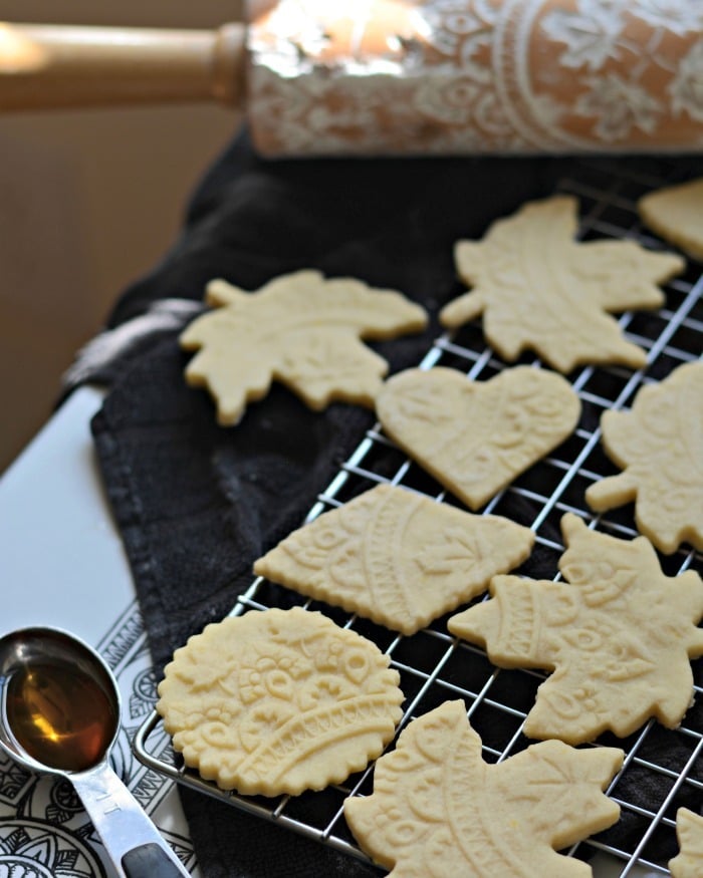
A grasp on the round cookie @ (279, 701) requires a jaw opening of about 6.2 cm.
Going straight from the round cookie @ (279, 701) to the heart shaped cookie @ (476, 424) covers 11.0 cm.
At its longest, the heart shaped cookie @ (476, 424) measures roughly 5.5 cm.
